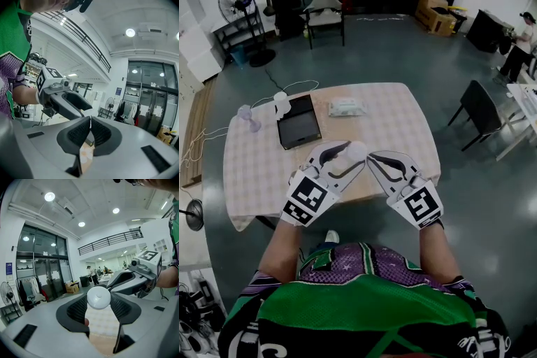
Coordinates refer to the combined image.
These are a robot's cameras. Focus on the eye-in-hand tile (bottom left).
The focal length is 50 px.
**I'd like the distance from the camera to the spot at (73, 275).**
The spot at (73, 275) sits about 448.9 cm away.

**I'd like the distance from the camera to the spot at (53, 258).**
The spot at (53, 258) sits about 339.5 cm away.

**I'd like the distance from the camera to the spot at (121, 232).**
The spot at (121, 232) sits about 378.8 cm away.

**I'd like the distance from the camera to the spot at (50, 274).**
The spot at (50, 274) sits about 305.9 cm away.

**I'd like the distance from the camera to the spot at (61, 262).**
The spot at (61, 262) sits about 408.3 cm away.

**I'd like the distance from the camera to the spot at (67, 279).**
The spot at (67, 279) sits about 416.0 cm away.

